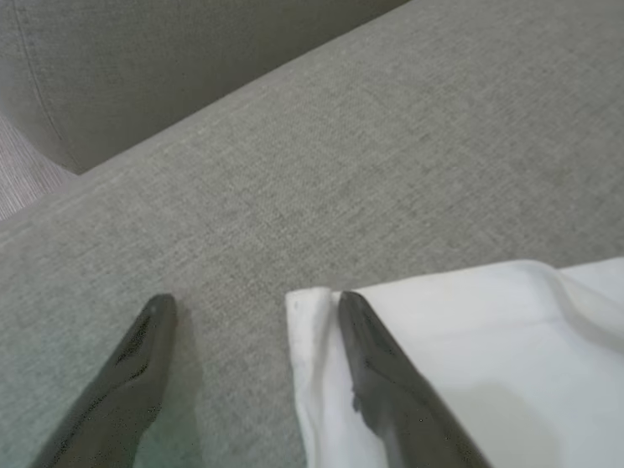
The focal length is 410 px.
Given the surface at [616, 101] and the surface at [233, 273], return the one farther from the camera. The surface at [616, 101] is the farther one.
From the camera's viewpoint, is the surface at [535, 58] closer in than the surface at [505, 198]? no
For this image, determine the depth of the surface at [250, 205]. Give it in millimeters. 112 mm or so.
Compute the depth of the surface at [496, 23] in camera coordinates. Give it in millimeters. It's about 150 mm away.
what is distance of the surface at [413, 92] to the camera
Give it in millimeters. It's roughly 134 mm from the lens.
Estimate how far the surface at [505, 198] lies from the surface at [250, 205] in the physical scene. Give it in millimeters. Around 71 mm, point to point.
